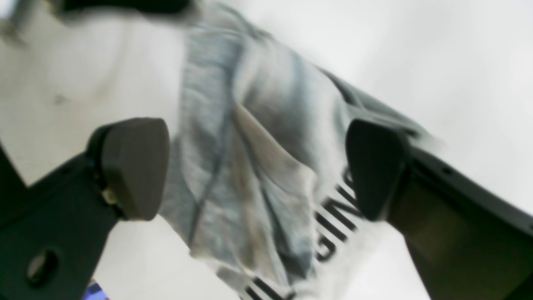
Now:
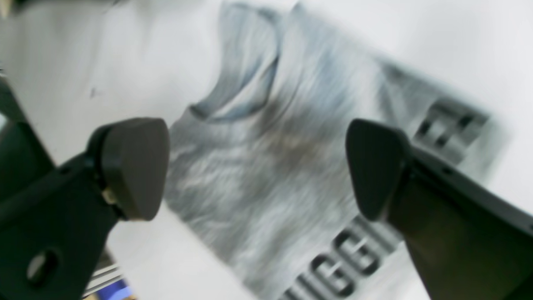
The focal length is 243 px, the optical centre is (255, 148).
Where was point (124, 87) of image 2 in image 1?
[94, 90]
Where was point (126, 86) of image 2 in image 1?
[96, 89]
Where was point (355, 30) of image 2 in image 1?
[320, 41]
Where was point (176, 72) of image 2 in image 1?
[148, 76]
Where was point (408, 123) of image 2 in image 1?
hidden
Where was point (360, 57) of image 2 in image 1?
[323, 67]
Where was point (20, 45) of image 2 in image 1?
out of view
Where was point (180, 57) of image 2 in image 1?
[153, 61]
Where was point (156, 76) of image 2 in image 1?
[127, 80]
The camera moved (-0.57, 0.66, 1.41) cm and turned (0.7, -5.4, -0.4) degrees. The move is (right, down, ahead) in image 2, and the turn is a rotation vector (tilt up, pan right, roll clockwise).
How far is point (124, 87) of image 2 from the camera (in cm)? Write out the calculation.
Same point in image 1: (94, 90)
Lens distortion: small
With the camera's turn undone = (94, 90) rotated by (-0.7, 5.4, 0.4) degrees = (126, 95)
Shift in y = 95 - 87 = 8 px, too small to triangulate
Depth ~ 29.9 cm
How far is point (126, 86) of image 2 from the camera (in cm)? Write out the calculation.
Same point in image 1: (96, 89)
Lens distortion: small
With the camera's turn undone = (96, 89) rotated by (-0.7, 5.4, 0.4) degrees = (128, 94)
Shift in y = 94 - 86 = 8 px, too small to triangulate
Depth ~ 29.8 cm
